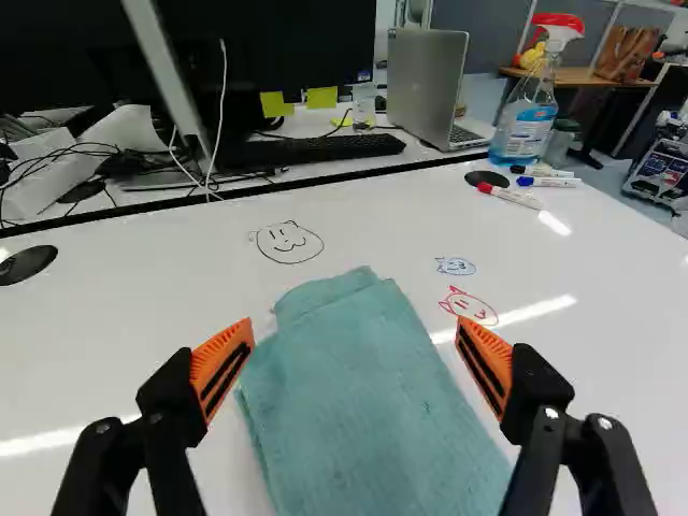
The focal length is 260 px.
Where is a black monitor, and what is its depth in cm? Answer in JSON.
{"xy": [296, 48], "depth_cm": 47.3}
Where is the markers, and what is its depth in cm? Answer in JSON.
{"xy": [511, 196], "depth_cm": 48.1}
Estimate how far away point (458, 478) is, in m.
0.18
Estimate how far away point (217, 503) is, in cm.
18.3
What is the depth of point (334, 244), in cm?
40.4
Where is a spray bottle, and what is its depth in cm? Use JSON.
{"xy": [526, 129], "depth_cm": 54.2}
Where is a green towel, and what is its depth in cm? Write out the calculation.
Pixel: (366, 399)
Edges: (255, 448), (455, 381)
Apparent span = √((455 − 255)² + (448 − 381)²) = 211 px
Physical span ≈ 18.4 cm
Depth = focal length × physical span ÷ apparent span = 260 × 18.4 ÷ 211 = 22.7 cm
